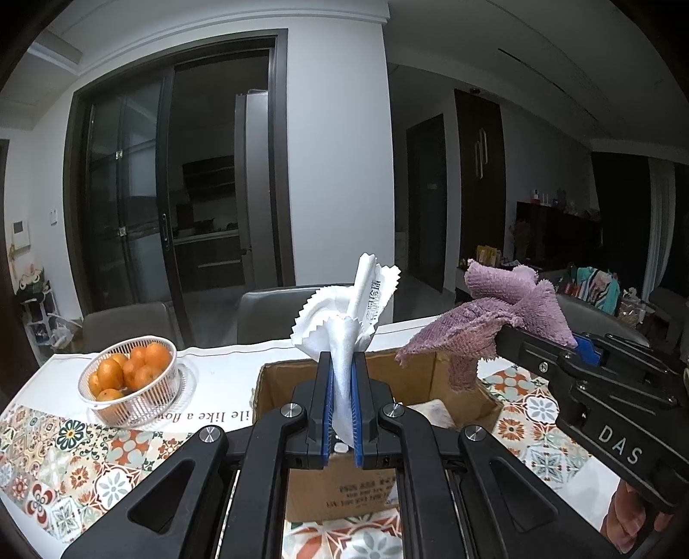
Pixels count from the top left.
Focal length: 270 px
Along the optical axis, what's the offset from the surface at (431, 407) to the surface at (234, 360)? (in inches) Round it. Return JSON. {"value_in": 11}
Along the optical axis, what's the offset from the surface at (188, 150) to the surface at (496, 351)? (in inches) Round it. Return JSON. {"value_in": -101}
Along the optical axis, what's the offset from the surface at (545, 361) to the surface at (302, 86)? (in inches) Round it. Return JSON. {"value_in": 40}
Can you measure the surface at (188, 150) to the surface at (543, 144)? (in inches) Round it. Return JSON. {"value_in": 184}
